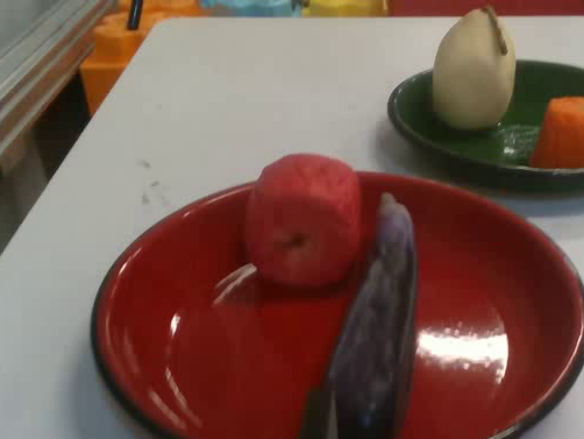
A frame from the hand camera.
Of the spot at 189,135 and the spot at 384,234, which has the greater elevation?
the spot at 384,234
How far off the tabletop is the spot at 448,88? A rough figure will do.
~4cm
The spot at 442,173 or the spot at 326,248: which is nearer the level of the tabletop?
the spot at 442,173
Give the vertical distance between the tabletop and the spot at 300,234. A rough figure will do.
~4cm
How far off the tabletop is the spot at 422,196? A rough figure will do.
~3cm
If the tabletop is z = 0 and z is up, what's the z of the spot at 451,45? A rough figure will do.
~7cm
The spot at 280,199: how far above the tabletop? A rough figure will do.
~6cm
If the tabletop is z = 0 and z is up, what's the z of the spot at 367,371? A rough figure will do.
~4cm
